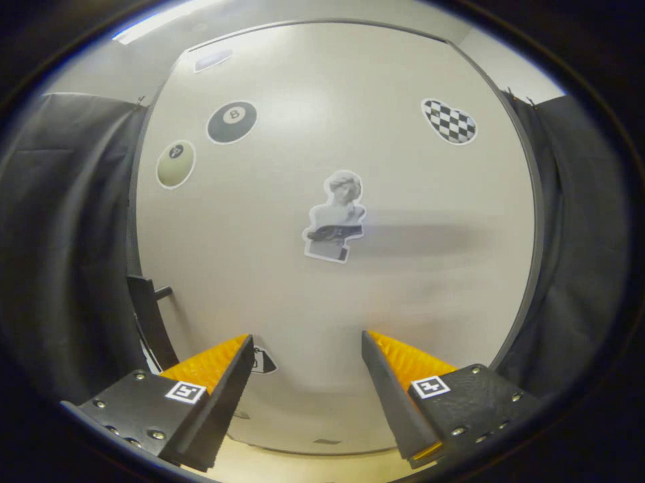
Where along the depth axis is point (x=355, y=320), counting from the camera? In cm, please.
It's 11.9 centimetres away.
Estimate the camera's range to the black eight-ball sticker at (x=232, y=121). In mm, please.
115 millimetres.
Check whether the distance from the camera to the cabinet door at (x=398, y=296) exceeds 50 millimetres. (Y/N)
Y.
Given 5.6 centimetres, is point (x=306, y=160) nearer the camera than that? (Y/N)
N.
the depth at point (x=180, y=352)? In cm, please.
It's about 13.0 centimetres away.
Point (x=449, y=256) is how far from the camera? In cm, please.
It's about 11.3 centimetres away.
